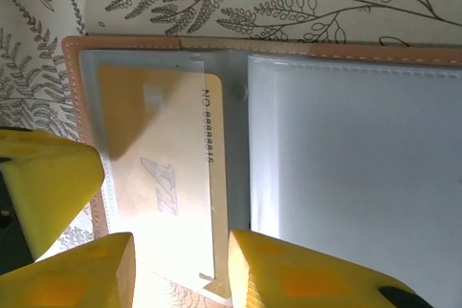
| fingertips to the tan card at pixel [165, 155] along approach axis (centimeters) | 4.4 |
